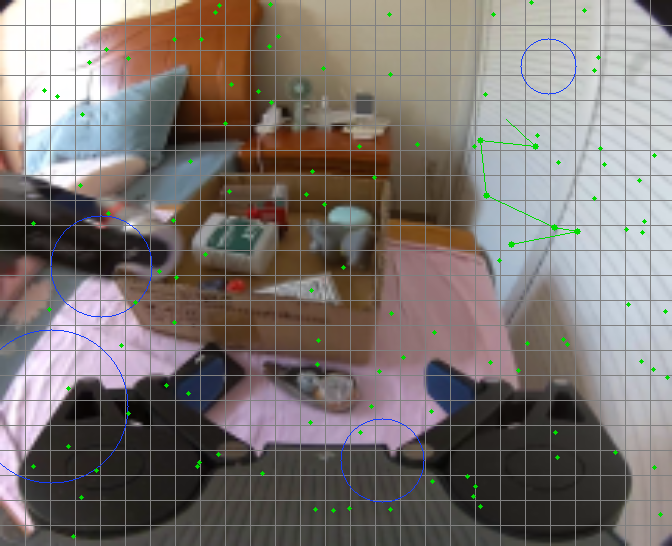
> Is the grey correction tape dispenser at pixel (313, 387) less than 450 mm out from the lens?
Yes.
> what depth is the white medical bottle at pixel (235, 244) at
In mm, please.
316 mm.
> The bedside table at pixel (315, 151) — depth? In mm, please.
865 mm.
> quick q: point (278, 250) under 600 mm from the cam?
Yes.
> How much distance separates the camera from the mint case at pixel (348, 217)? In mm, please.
395 mm.
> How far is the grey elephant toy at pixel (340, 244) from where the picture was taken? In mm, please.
324 mm.
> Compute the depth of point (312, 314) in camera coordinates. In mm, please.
234 mm.
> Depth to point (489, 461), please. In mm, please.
47 mm.
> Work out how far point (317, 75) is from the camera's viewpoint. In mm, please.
1014 mm.
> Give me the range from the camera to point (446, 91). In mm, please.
981 mm.
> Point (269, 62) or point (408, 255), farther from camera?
Point (269, 62).
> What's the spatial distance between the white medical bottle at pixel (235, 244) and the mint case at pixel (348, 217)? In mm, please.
154 mm.
